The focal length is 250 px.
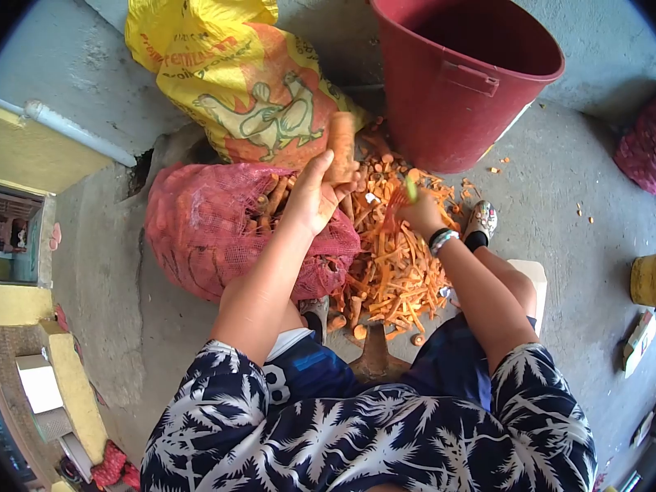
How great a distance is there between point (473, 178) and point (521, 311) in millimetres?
643

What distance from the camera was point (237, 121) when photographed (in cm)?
61.4

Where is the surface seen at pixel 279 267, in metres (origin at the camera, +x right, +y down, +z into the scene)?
(-0.060, 0.027, 0.308)

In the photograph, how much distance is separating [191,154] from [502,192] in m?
1.344

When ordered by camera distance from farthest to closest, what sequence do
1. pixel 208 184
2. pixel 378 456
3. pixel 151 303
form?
pixel 151 303, pixel 208 184, pixel 378 456

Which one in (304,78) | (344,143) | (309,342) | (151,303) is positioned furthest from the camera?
(151,303)

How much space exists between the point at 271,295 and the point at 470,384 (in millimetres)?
323

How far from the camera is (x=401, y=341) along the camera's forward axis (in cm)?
74.8

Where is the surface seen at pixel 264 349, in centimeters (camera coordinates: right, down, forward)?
(-8.4, 13.5, 30.3)

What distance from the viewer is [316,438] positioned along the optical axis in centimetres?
16.7

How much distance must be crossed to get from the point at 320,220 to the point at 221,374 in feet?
0.736

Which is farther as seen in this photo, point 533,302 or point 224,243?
point 224,243

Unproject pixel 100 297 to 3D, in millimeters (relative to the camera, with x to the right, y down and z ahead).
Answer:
(-1398, 306, 1043)

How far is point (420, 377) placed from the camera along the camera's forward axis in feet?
1.216

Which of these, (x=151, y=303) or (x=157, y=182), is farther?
(x=151, y=303)

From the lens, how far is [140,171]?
4.028ft

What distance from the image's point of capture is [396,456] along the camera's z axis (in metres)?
0.158

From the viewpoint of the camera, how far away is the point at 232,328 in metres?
0.278

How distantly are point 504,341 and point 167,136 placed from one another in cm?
150.4

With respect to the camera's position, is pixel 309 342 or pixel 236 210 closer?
pixel 309 342

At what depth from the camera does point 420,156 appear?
2.363 ft

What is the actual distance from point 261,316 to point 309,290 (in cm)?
40.5

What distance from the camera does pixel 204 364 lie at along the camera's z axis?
228 mm
